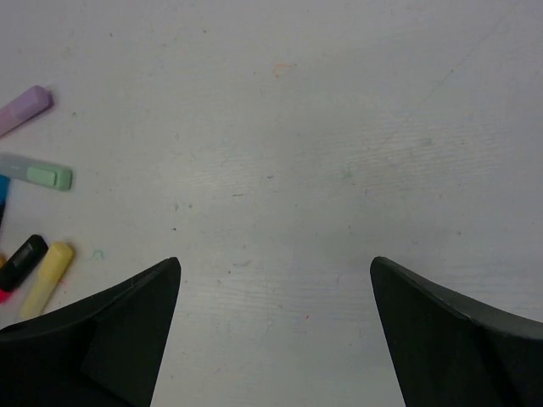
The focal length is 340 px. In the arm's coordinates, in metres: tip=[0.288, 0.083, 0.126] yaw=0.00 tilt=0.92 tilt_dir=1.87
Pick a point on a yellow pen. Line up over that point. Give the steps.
Yellow pen: pixel (59, 256)
Where the gripper would land: (330, 230)
Offset right in the image ~ -0.270 m
Offset up in the image ~ -0.035 m
Image right, in the arm's axes = (cos(yaw), sin(yaw)) = (cos(0.00), sin(0.00)) = (1.000, 0.000)
Image up, in the arm's axes = (-sin(yaw), cos(yaw)) = (0.000, 1.000)
Move = offset right * image right + offset up * image up = -0.270 * (1.000, 0.000) + (-0.035) * (0.000, 1.000) = (-0.270, -0.035) m
New position = tip + move = (0.288, 0.083) + (-0.270, -0.035) = (0.018, 0.048) m
Distance to move = sqrt((-0.270)**2 + (-0.035)**2) = 0.272 m
Lined up already (within 0.02 m)? 0.272 >= 0.02, so no
